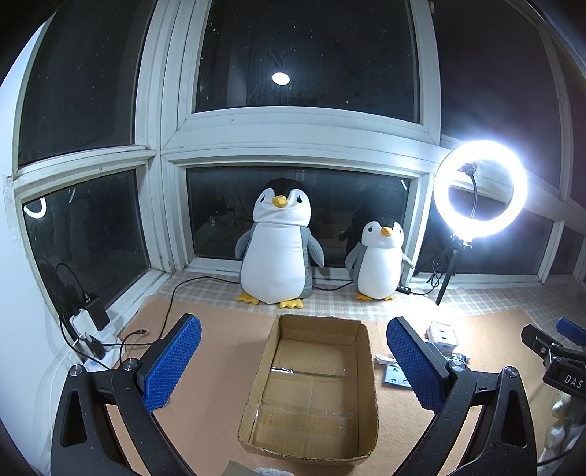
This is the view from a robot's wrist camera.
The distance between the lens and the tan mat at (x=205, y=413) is 26 cm.
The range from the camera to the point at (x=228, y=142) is 49 cm.
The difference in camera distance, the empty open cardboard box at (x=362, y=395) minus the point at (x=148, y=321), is -14 cm.
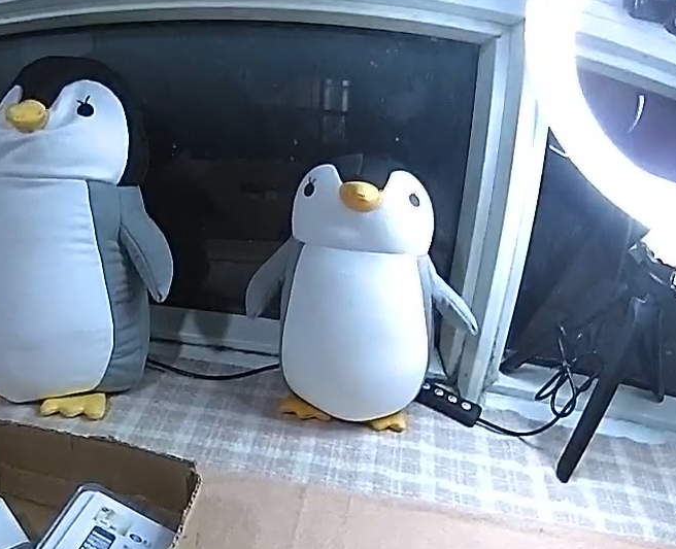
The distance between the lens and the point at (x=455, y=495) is 46 cm.
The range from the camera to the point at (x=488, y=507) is 45 cm.
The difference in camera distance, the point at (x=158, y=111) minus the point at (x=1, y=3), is 9 cm.
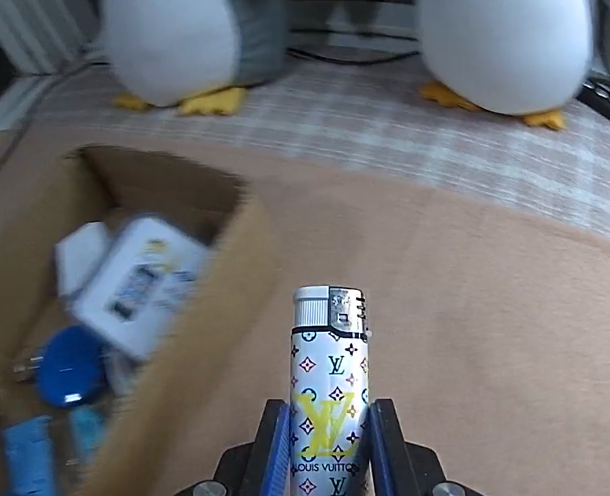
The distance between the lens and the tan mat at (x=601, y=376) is 16 cm.
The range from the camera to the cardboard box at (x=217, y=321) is 18 cm.
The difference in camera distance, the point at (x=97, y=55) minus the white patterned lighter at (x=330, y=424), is 42 cm.
